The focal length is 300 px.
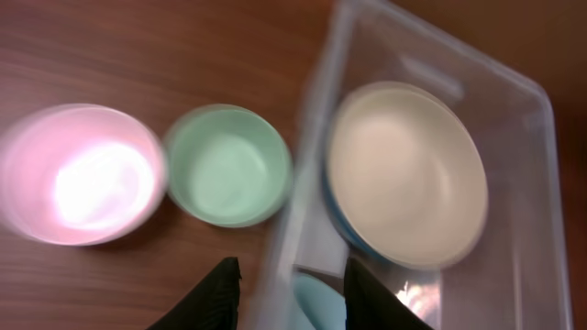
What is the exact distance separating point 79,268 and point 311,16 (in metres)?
0.420

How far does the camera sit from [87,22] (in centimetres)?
32.7

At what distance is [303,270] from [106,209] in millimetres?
207

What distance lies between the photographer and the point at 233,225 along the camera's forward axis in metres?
0.294

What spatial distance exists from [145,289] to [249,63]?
28.0cm

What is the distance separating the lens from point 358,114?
13.26 inches

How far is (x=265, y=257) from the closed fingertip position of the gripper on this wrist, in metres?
0.235

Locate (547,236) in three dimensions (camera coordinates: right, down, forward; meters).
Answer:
(0.256, 0.072, 0.298)

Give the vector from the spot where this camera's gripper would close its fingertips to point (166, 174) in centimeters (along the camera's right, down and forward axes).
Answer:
(-12.2, -2.5, 19.3)

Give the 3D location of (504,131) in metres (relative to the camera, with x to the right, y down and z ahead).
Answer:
(0.264, -0.043, 0.369)

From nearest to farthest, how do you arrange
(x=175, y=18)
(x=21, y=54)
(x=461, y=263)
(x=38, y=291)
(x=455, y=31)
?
1. (x=38, y=291)
2. (x=21, y=54)
3. (x=175, y=18)
4. (x=461, y=263)
5. (x=455, y=31)

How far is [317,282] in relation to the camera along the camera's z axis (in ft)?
1.074

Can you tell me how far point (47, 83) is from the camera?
297 millimetres

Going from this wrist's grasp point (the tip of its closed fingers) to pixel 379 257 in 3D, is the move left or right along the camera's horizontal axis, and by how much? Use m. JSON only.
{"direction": "right", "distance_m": 0.084}

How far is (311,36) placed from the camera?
16.92 inches

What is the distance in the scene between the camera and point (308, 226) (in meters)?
0.341

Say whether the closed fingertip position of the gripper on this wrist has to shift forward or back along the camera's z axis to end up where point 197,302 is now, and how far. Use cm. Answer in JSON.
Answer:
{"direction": "back", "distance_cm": 3.0}

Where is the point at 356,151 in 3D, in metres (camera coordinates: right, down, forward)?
(0.075, -0.017, 0.358)

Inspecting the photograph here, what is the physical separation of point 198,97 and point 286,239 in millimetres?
192

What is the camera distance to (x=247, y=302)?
30.0cm

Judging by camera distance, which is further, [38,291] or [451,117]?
[451,117]

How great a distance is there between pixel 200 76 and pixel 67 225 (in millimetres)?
205

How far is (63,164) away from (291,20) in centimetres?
33.2

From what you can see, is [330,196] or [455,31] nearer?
[330,196]

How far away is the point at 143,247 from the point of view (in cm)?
28.4

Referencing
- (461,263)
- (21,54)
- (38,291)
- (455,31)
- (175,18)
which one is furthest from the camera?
(455,31)

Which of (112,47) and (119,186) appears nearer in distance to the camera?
(119,186)
